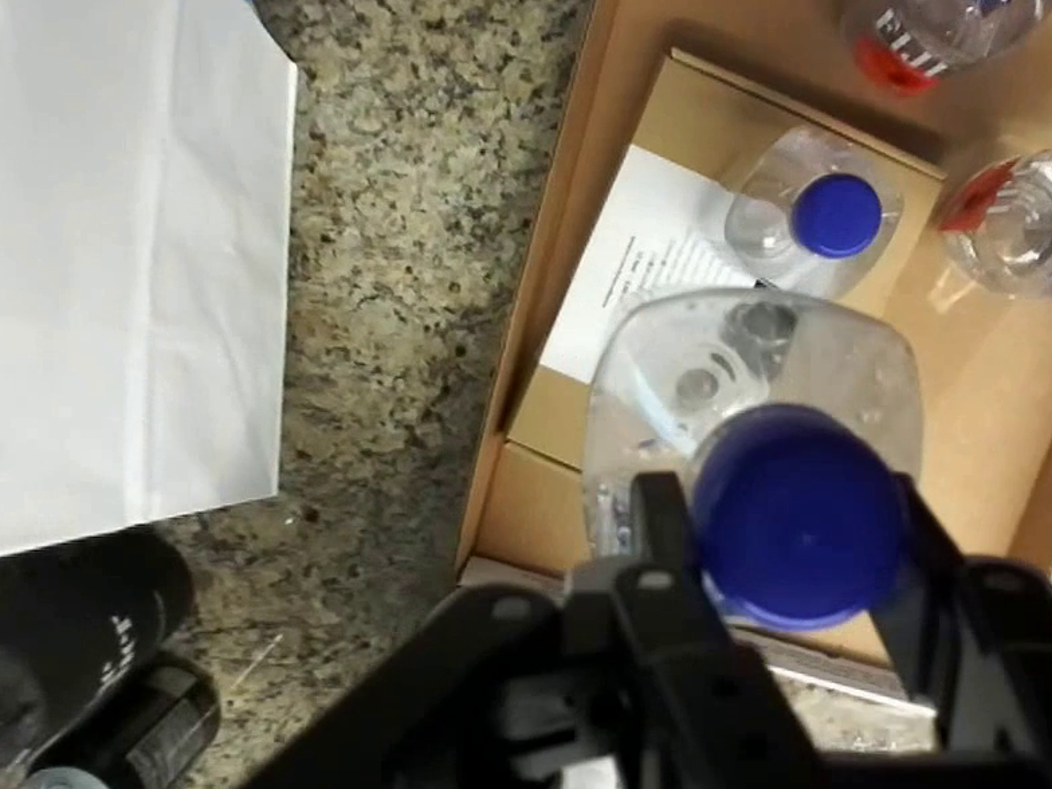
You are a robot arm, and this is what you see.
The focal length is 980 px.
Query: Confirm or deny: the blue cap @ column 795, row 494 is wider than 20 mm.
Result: Yep
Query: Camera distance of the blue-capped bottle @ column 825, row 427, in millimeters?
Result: The camera is 156 mm from the blue-capped bottle @ column 825, row 427.
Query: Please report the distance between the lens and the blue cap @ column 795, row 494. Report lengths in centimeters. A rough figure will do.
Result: Maybe 15 cm.
